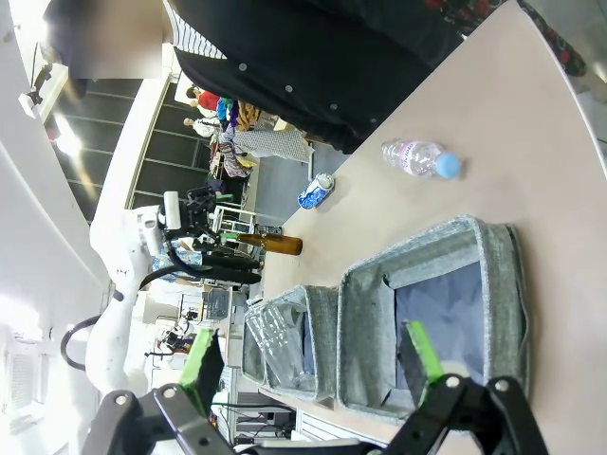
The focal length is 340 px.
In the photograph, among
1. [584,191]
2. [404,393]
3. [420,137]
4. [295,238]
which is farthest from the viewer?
[295,238]

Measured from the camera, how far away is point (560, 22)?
0.969 m

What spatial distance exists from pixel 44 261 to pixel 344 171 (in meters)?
3.333

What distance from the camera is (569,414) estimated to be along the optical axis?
0.221 m

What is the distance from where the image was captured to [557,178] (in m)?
0.290

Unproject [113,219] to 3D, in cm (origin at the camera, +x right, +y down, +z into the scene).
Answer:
(-41.8, -3.2, 66.8)

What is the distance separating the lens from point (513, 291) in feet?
0.946

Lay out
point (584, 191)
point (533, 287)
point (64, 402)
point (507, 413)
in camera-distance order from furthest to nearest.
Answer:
point (64, 402), point (533, 287), point (584, 191), point (507, 413)

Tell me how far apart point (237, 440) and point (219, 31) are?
2.470 meters

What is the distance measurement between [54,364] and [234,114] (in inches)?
127.66

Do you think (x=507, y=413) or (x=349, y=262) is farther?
(x=349, y=262)

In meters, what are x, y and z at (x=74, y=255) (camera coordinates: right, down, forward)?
(-2.842, 0.267, 3.558)

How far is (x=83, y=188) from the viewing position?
5.122 metres

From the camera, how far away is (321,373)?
563 millimetres

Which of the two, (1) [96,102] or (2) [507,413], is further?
(1) [96,102]

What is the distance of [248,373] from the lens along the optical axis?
1100 millimetres

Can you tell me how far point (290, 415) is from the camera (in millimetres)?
2722

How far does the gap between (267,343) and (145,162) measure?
626.0cm

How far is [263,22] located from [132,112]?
648.6 cm

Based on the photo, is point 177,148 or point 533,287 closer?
point 533,287

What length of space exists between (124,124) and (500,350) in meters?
6.847

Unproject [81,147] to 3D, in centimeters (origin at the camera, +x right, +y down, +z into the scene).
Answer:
(-407.6, -157.8, 517.5)

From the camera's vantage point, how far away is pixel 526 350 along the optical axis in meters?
0.279
